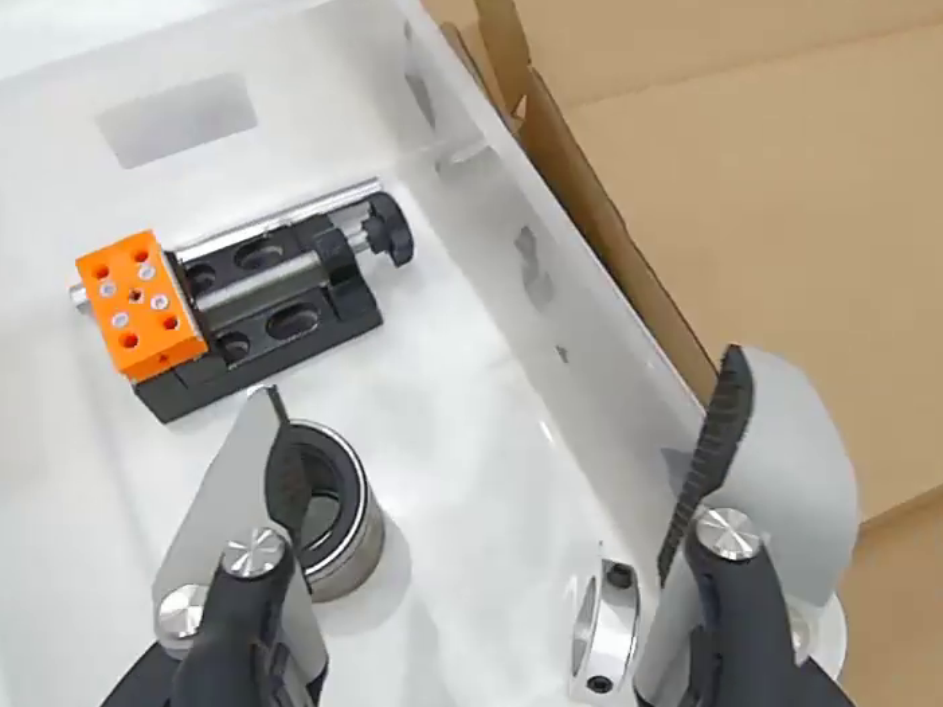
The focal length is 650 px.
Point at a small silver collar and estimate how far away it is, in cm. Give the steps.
Pixel: (607, 648)
Endpoints: (595, 701), (617, 561)
Apparent span = sqrt((617 - 595)^2 + (701 - 561)^2) = 142 px
Actual span: about 5.1 cm
Depth = focal length * actual span / apparent span = 650 * 5.1 / 142 = 23.3 cm
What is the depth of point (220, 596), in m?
0.083
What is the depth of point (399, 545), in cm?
26.4
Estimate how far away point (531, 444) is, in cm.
28.3
